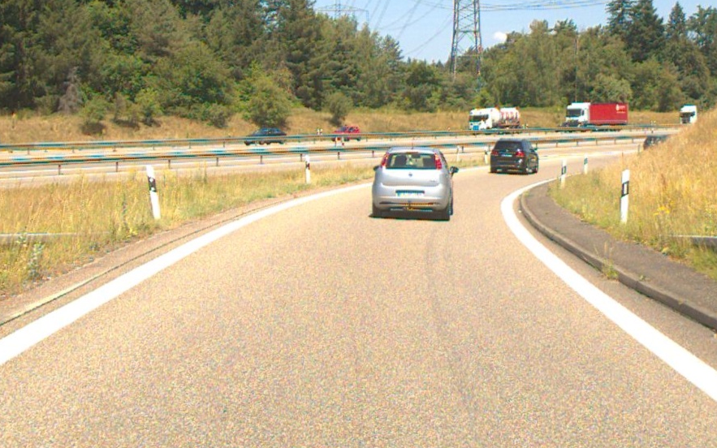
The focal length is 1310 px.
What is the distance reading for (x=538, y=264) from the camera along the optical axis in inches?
707

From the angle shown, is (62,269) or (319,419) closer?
(319,419)

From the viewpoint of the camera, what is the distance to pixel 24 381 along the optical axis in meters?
8.51

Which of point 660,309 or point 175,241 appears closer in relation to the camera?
point 660,309

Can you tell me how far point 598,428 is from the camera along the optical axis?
7401mm

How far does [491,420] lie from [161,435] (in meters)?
1.89

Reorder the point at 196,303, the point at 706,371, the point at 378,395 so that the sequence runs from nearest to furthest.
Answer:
the point at 378,395 < the point at 706,371 < the point at 196,303

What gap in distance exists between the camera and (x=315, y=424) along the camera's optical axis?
746 centimetres

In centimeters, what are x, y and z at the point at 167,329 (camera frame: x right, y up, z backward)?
(-157, -83, -1090)

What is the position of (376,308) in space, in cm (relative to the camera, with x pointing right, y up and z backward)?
(17, -77, -1264)

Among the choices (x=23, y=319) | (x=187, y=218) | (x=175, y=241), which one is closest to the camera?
(x=23, y=319)

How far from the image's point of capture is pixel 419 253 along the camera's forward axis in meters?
18.8

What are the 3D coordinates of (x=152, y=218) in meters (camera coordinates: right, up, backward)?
(-3.55, 0.09, -22.73)

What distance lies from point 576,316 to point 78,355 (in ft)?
16.3

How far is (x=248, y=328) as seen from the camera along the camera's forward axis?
11.2 metres

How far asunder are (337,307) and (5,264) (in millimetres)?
3700

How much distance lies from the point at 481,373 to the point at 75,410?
2873 mm

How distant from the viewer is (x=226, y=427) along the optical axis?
7.30 metres

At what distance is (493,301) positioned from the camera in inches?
529

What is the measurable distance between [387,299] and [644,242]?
7.38 metres

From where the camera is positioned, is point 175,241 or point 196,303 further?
point 175,241

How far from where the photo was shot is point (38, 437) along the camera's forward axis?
6.95 metres

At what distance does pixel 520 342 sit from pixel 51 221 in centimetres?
650
